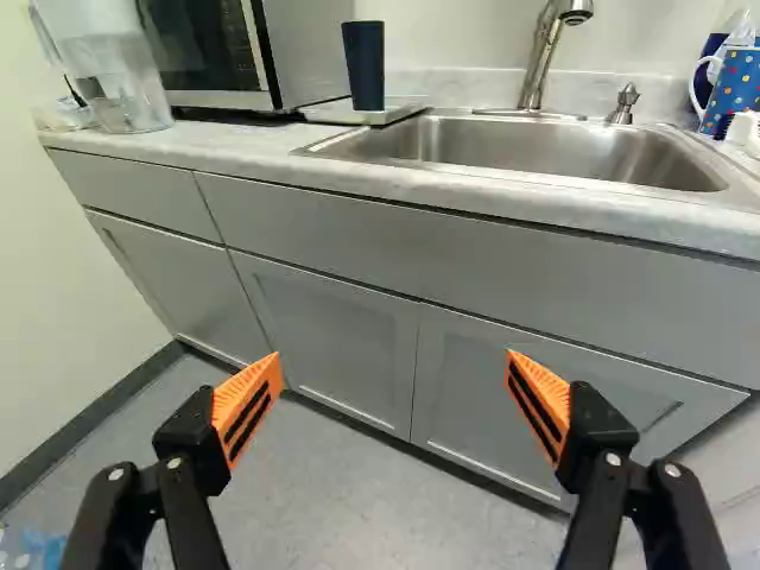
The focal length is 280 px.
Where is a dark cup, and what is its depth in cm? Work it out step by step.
Position in the image: (365, 63)
Opposite edges: (347, 65), (384, 65)
Apparent size = 384 - 347 = 37 px
Real size ~ 7.8 cm
Depth = focal length * real size / apparent size = 280 * 7.8 / 37 = 59.0 cm
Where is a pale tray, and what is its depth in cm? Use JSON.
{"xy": [401, 111], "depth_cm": 63.3}
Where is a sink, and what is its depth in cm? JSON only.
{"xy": [553, 151], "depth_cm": 66.7}
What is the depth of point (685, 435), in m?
0.438
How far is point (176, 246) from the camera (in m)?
0.712
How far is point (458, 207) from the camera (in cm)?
35.7
